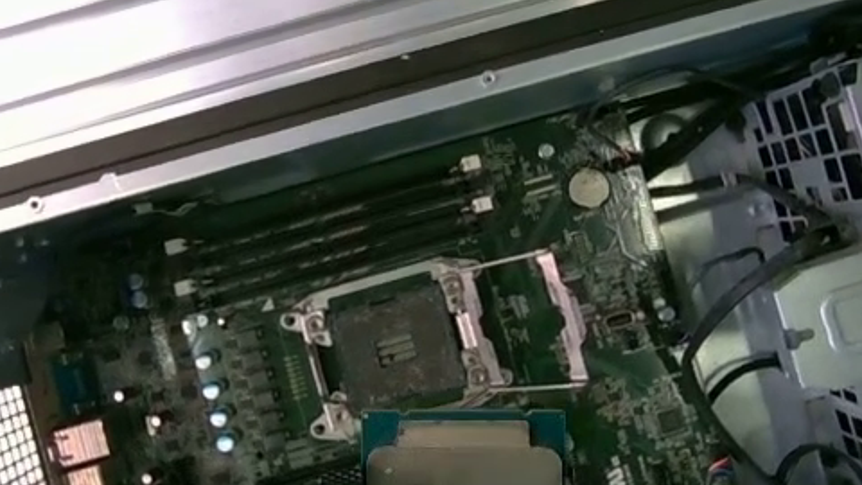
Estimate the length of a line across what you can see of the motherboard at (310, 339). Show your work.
Real size ≈ 30.1 cm
Endpoints: (47, 337), (676, 343)
Size in the image = √((676 − 47)² + (343 − 337)²) = 629 px
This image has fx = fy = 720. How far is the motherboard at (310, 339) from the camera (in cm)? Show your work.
Distance from the camera = focal length × real size ÷ size in the image = 720 × 30.1 ÷ 629 = 34.5 cm
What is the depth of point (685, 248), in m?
0.370
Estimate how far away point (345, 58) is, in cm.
38.1
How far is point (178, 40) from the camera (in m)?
0.381
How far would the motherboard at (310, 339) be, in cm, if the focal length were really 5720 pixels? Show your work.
Distance from the camera = focal length × real size ÷ size in the image = 5720 × 30.1 ÷ 629 = 273.7 cm
